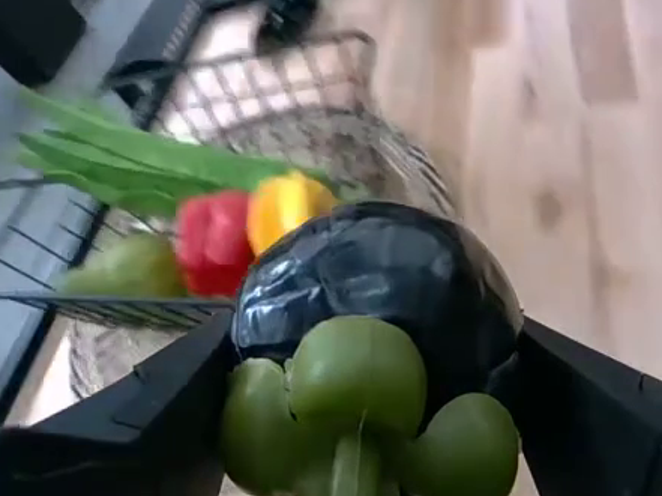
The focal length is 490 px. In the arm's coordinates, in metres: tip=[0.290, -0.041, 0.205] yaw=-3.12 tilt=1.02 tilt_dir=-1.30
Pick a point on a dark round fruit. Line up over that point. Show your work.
Dark round fruit: at (376, 301)
Spot straight below the gripper: (379, 335)
Offset right in the picture ~ 0.009 m
Offset up in the picture ~ -0.009 m (measured parallel to the ground, though from here the point appears above the landing spot)
Picture right, in the arm's axes = (cos(yaw), sin(yaw)) = (cos(-3.12), sin(-3.12)) = (-1.000, -0.022)
Picture up, in the arm's axes = (-sin(yaw), cos(yaw)) = (0.022, -1.000)
Move = offset right * picture right + offset up * picture up = 0.009 * (-1.000, -0.022) + (-0.009) * (0.022, -1.000) = (-0.009, 0.009) m
New position = tip + move = (0.290, -0.041) + (-0.009, 0.009) = (0.281, -0.032) m
Distance to move = sqrt((-0.009)**2 + 0.009**2) = 0.013 m
Lined up before moving (within 0.02 m)? 0.013 < 0.02, so yes
